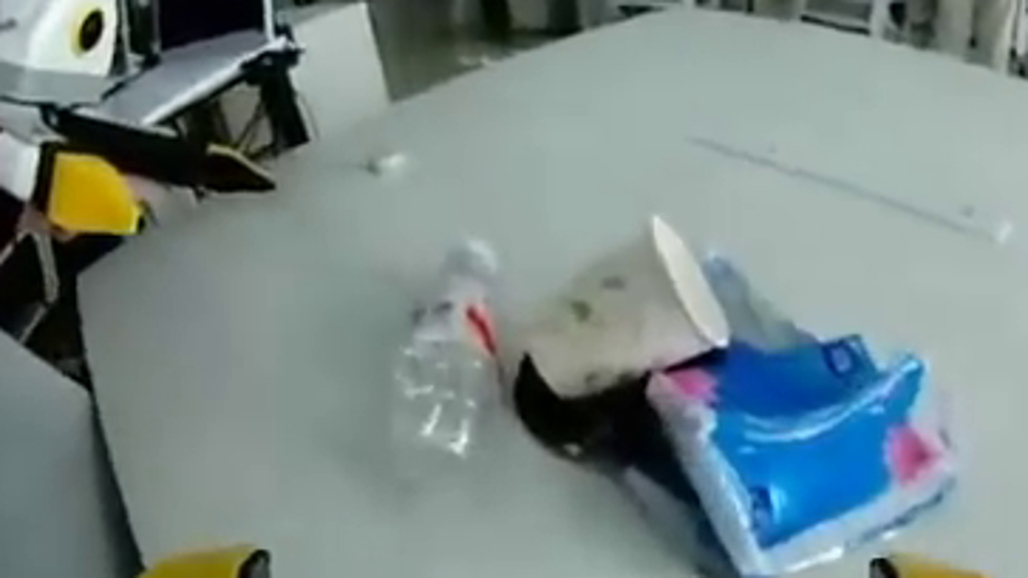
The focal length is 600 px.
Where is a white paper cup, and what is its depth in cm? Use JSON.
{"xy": [641, 313], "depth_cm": 25.9}
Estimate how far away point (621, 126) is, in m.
0.619
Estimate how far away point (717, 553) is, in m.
0.218
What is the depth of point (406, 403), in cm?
27.0
